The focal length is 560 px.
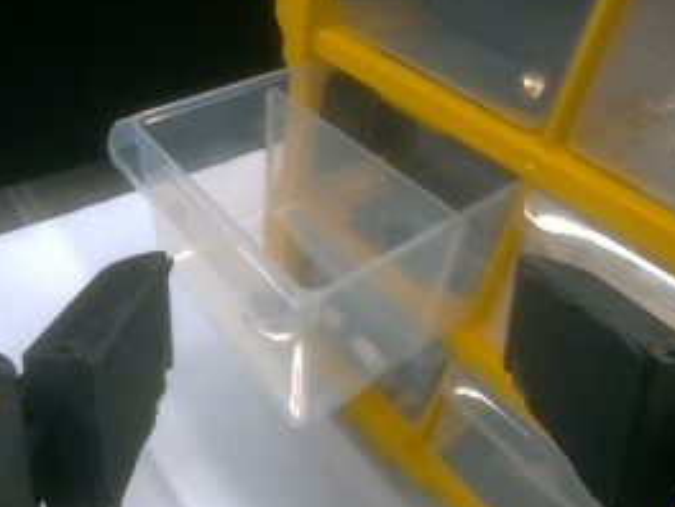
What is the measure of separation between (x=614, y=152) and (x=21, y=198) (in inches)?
58.08

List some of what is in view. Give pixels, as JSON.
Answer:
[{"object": "drawer", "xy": [310, 262]}]

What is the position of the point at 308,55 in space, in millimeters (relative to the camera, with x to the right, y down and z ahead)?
(-14, -93, 260)

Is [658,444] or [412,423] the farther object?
[412,423]

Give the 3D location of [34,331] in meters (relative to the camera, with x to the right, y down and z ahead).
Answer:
(-0.210, 0.054, 0.366)

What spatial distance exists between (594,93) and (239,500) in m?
0.26

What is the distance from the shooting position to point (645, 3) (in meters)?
0.16

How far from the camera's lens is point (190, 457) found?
12.52 inches

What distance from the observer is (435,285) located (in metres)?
0.21

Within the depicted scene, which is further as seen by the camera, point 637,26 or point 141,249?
point 141,249

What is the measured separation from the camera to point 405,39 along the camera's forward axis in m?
0.23

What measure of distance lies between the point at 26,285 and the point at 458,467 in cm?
32.2

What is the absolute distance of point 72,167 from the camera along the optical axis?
4.635 feet

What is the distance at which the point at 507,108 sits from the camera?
20.3 centimetres

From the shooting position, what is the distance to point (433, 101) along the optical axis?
220 mm

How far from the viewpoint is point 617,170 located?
18.2 cm

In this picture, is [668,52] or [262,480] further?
[262,480]

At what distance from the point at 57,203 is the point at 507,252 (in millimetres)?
1383
